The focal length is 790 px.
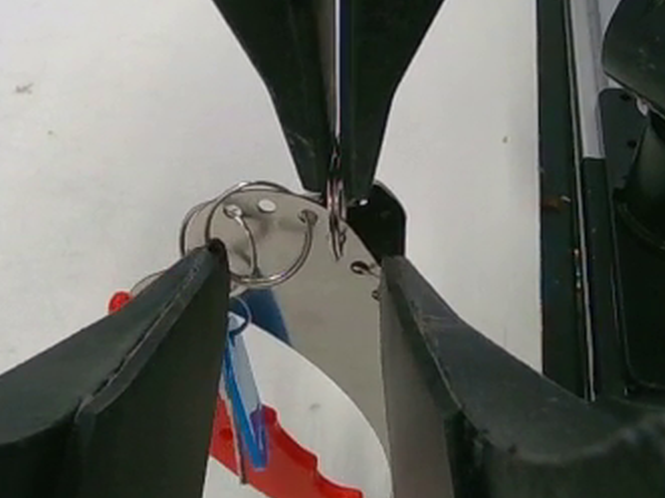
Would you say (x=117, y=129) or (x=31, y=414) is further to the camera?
(x=117, y=129)

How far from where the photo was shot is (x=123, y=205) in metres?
0.419

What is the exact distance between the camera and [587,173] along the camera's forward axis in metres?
0.414

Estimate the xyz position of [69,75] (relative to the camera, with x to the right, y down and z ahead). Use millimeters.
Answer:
(-169, -112, 497)

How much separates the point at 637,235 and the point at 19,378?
342 mm

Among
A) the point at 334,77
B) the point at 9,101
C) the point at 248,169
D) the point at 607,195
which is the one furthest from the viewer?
the point at 9,101

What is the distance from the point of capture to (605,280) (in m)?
0.369

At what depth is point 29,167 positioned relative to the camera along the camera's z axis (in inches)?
17.43

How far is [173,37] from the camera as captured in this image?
0.522 meters

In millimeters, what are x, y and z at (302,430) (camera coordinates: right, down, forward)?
(-12, 74, 332)

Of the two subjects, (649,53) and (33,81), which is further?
(33,81)

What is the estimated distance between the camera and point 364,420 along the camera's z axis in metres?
0.333

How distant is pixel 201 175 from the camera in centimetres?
43.2

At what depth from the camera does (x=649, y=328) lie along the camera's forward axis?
0.349m

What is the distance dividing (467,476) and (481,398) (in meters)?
0.029

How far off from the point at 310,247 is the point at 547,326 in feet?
0.700

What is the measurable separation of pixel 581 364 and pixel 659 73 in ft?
0.425

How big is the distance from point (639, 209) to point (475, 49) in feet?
0.570

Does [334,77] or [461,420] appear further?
[334,77]

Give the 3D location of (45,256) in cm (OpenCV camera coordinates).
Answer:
(-14.5, 0.3, 39.9)

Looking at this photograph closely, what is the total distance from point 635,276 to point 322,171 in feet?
0.823

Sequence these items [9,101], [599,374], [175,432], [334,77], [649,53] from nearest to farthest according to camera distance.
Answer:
[175,432], [334,77], [649,53], [599,374], [9,101]

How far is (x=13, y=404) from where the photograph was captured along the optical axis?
0.256ft
